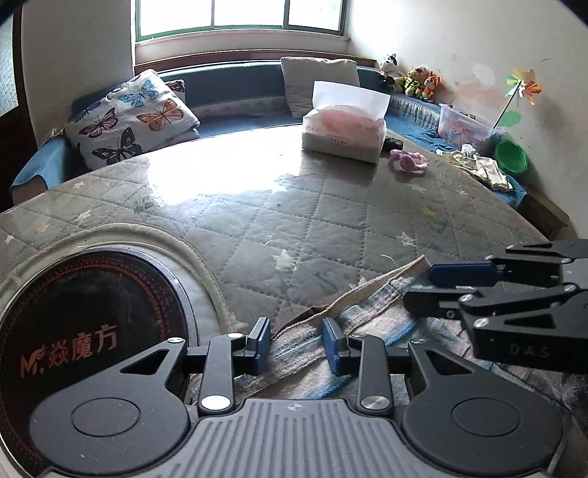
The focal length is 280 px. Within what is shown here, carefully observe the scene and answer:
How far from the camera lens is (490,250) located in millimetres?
266

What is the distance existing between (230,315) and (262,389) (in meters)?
0.075

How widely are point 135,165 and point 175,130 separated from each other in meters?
1.016

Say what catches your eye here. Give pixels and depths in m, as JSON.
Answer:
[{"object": "tissue pack", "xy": [344, 129], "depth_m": 0.370}, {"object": "quilted table", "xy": [294, 221], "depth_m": 0.276}, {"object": "round burner", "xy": [88, 324], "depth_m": 0.174}]

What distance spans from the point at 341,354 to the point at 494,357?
0.073 metres

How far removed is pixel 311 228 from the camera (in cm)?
26.8

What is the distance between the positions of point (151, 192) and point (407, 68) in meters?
2.383

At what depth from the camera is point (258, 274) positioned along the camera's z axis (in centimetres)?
22.2

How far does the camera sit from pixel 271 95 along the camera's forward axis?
160.7 centimetres

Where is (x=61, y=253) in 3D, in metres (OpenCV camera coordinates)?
(-0.264, -0.004, 0.223)

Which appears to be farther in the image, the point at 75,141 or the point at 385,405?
the point at 75,141

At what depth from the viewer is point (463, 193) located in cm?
36.0

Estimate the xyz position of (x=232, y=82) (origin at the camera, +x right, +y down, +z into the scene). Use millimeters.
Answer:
(-409, -1110, 1445)

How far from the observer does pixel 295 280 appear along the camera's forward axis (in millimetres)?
219

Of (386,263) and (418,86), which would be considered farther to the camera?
(418,86)

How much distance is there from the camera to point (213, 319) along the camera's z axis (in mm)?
192

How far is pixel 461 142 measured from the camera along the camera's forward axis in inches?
55.62

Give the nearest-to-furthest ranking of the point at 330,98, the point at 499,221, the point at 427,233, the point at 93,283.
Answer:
the point at 93,283 < the point at 427,233 < the point at 499,221 < the point at 330,98
